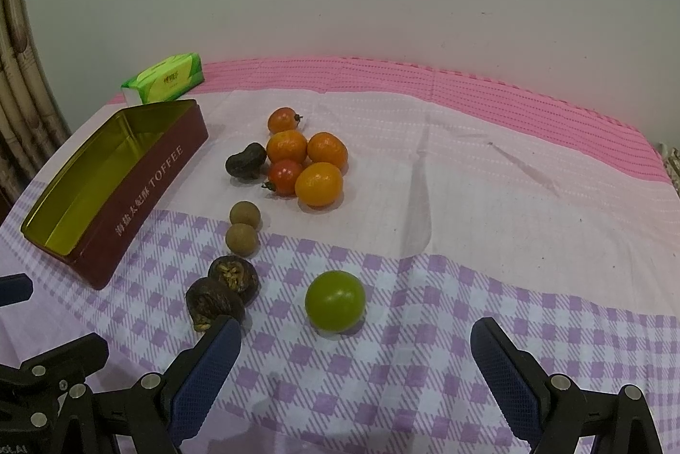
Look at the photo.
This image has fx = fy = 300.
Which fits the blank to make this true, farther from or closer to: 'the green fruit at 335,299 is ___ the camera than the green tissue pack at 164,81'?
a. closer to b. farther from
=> a
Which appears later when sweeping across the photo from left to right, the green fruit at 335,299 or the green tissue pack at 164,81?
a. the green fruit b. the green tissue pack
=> a
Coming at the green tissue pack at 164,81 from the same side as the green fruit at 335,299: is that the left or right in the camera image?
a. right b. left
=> a
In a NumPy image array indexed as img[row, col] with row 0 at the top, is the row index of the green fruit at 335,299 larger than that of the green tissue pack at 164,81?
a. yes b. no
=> a
